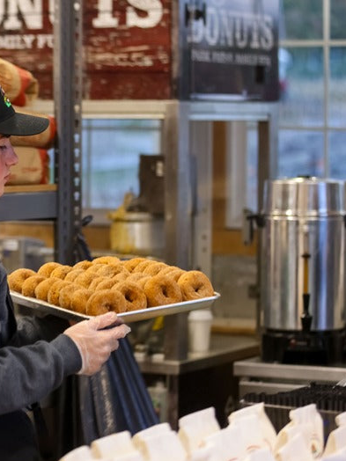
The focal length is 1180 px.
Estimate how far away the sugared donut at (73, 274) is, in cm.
294.5
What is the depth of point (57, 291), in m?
2.80
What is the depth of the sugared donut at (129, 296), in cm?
273.2
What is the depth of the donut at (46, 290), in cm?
284.8
